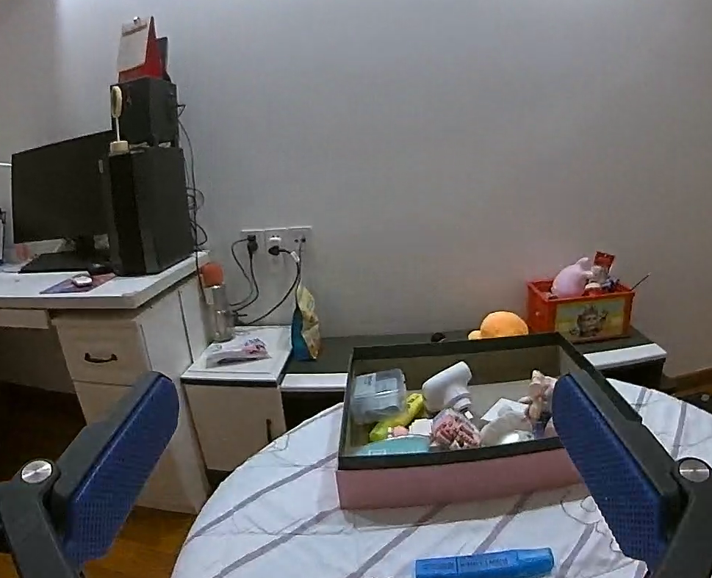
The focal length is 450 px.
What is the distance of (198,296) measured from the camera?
139.4 cm

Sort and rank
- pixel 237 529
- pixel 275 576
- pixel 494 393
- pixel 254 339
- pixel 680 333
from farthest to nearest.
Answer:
pixel 680 333, pixel 254 339, pixel 494 393, pixel 237 529, pixel 275 576

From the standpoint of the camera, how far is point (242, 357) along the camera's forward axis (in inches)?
50.96

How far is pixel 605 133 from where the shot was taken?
4.324 feet

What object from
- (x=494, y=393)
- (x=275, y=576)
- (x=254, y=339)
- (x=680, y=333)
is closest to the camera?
(x=275, y=576)

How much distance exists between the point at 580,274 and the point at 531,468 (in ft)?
3.646

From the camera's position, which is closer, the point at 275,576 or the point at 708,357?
the point at 275,576

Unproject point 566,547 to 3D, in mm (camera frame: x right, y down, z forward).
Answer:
(160, 205, 281)

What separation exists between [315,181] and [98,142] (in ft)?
2.479

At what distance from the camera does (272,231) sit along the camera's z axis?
147.7cm

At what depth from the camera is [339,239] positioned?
1475 mm

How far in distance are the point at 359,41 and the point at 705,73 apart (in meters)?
1.352

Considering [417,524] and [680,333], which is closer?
[417,524]

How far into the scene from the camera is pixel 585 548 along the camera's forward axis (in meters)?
0.275

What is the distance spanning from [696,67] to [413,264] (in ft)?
4.481

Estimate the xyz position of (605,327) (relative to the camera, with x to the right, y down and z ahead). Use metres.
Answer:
(0.791, 0.140, 1.284)

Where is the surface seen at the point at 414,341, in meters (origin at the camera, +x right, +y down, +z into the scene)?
(0.187, 0.170, 1.456)

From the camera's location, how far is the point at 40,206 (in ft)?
4.399

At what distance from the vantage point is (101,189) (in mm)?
1305

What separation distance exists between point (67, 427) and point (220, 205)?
1.219 meters

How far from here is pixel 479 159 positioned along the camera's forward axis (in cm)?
137.5

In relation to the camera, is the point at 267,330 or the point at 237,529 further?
the point at 267,330

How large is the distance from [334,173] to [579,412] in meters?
1.387
